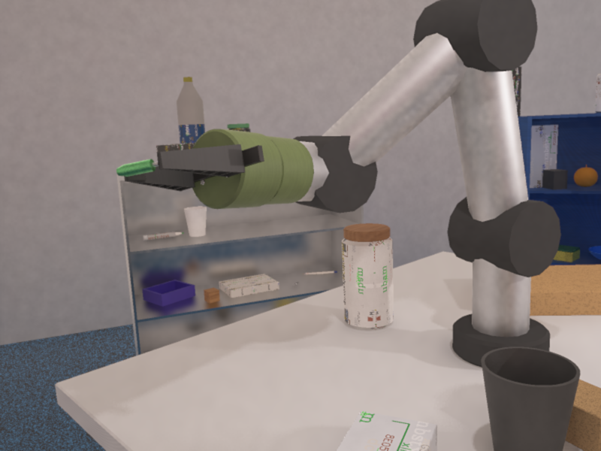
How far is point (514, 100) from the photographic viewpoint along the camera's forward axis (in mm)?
609

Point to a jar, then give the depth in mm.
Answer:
(367, 276), 776 mm

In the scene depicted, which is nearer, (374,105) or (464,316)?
(374,105)

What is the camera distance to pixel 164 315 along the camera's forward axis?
5.612ft

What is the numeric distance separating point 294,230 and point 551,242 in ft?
4.104

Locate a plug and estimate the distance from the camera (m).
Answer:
(137, 167), 0.447 m

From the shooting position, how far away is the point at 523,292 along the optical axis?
0.658 metres

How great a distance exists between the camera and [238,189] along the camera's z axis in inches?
19.71

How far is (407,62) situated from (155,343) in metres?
1.651

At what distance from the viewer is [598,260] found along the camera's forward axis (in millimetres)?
1814

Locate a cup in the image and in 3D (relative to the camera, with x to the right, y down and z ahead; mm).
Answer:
[527, 404], at (187, 147, 446)

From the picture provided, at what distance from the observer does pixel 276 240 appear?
2091mm

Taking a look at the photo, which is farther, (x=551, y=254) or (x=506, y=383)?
(x=551, y=254)

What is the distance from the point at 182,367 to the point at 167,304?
1151mm

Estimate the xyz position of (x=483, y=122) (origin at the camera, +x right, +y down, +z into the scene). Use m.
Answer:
(0.203, -0.115, 0.602)

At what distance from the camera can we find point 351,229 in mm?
790

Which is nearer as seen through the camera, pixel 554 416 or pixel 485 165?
pixel 554 416

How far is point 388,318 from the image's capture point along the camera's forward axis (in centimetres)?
79.8

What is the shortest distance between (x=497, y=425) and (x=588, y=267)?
0.566m

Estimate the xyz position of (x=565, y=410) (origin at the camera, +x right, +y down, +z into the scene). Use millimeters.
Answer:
(220, 154, 450)
